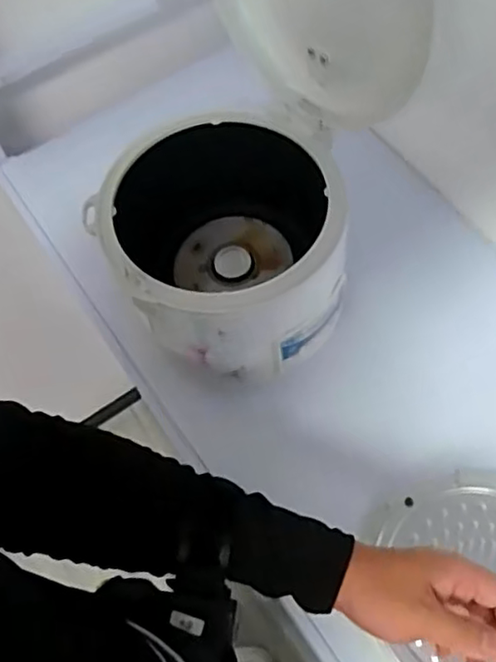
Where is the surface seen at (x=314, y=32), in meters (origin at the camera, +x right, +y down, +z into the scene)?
(0.056, -0.245, 0.530)

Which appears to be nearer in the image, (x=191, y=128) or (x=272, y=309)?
(x=272, y=309)

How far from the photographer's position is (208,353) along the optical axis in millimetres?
570

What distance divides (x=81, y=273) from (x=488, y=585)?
71.7 cm

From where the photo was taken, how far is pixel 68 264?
95.0 centimetres

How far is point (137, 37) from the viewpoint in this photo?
3.005ft

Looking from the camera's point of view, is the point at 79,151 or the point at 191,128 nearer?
the point at 191,128

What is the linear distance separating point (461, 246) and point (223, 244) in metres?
0.252

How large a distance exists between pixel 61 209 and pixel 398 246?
485 millimetres

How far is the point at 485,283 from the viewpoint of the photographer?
0.674 metres

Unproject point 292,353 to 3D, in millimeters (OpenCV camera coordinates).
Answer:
(42, 22, 584)

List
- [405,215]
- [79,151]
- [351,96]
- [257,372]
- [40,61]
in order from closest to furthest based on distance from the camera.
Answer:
1. [351,96]
2. [257,372]
3. [405,215]
4. [40,61]
5. [79,151]

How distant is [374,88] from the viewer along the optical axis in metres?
0.536

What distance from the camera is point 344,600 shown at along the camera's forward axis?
43.0 cm

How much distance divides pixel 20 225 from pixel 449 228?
58.2 centimetres

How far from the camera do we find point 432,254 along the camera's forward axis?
67.4 cm

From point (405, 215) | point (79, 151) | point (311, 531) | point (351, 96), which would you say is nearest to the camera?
point (311, 531)

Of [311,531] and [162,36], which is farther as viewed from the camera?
[162,36]

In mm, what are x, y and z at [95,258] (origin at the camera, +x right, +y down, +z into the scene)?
(-221, -106, 957)

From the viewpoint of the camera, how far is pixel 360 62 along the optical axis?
1.723 feet

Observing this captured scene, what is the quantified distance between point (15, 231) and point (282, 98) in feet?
1.573

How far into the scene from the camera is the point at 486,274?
671 mm

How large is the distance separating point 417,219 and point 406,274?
0.198ft
